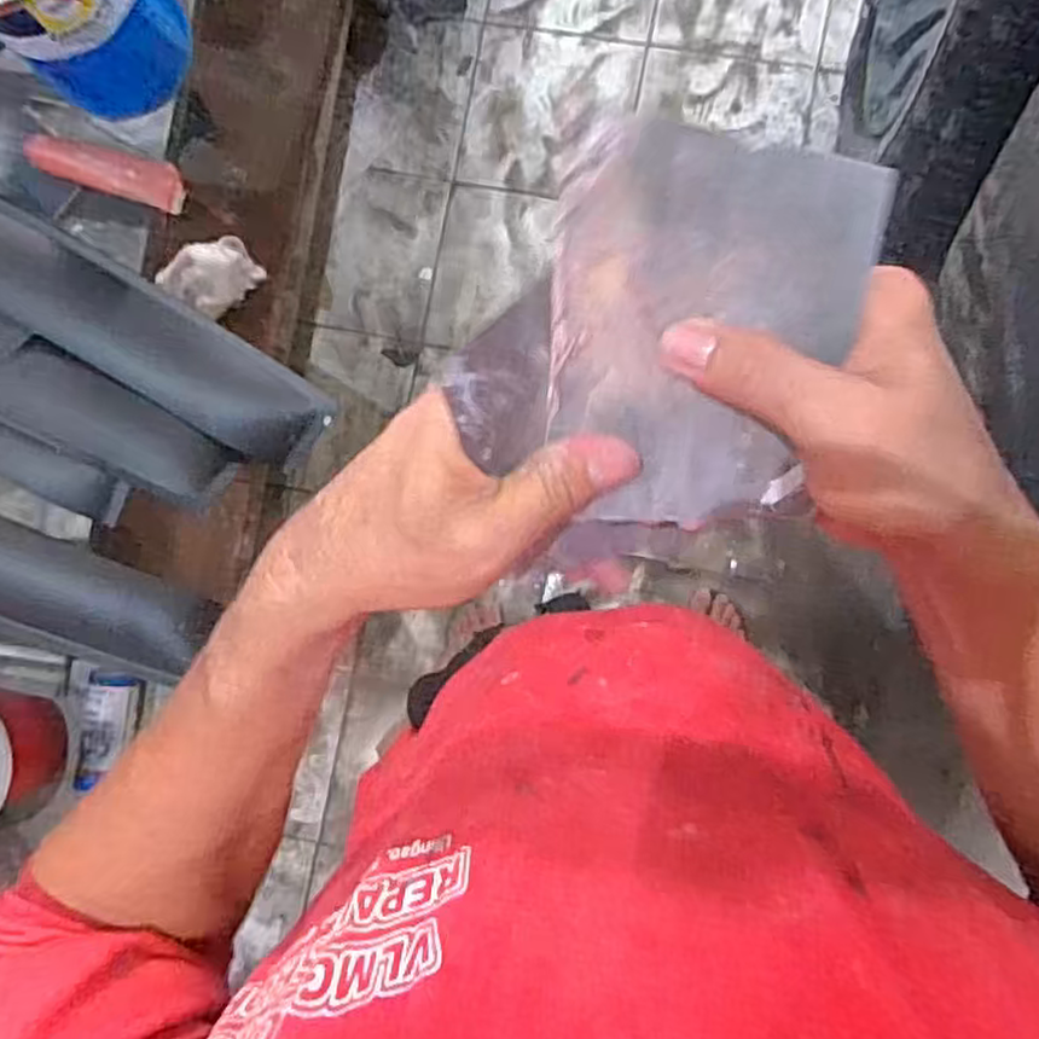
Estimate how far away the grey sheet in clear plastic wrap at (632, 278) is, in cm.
27.5
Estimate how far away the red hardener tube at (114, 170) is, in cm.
90.9
